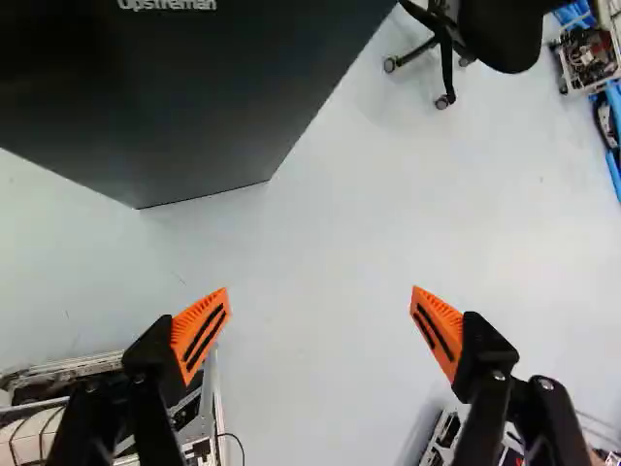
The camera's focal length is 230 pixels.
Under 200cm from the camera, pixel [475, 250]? Yes
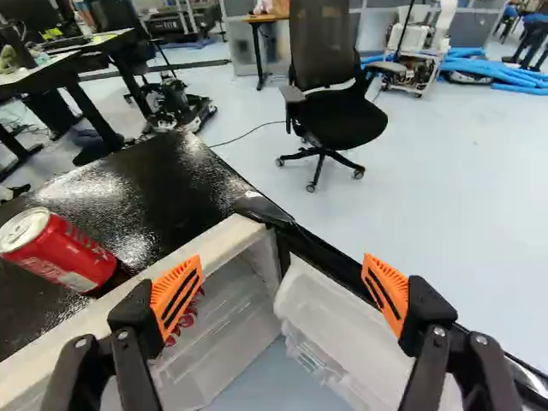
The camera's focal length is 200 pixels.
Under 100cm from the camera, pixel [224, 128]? No
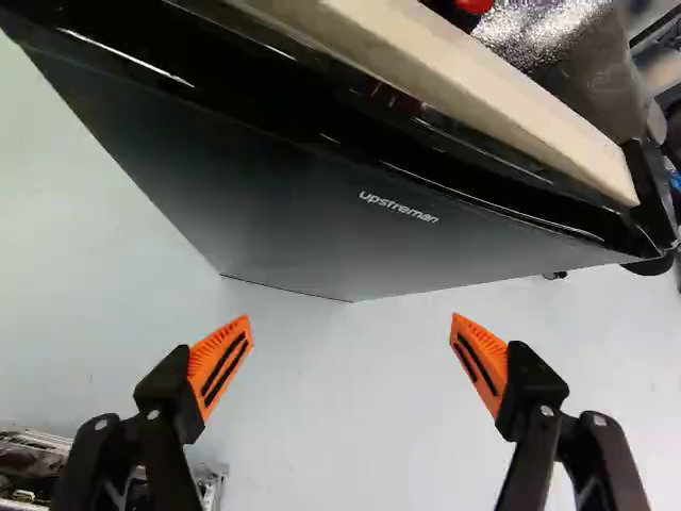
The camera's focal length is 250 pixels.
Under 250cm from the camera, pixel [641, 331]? Yes
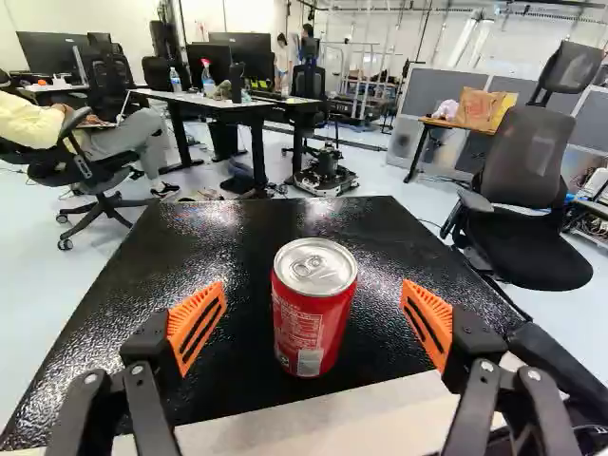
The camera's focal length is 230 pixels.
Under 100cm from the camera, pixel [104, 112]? No
